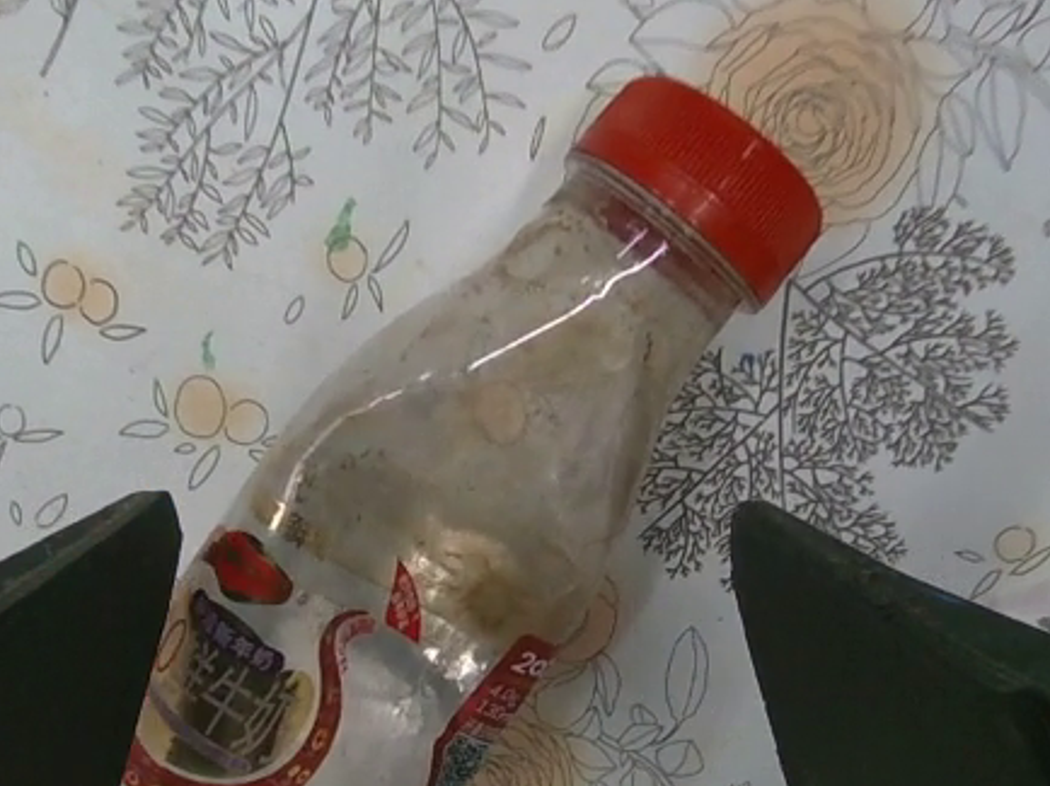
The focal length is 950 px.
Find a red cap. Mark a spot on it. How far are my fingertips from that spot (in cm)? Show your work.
Where the fingertips would meet: pixel (451, 520), depth ≈ 14.9 cm
Red cap: pixel (664, 131), depth ≈ 13.8 cm
Ahead = object depth − fingertip depth = 13.8 − 14.9 = -1.1 cm
Right of the fingertips ≈ 3.1 cm
Down from the fingertips ≈ -5.8 cm
Distance = √(ahead² + right² + down²) = √((-1.1)² + 3.1² + (-5.8)²) = 6.7 cm
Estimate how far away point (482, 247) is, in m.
0.18
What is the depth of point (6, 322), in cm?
19.3
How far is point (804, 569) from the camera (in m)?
0.12
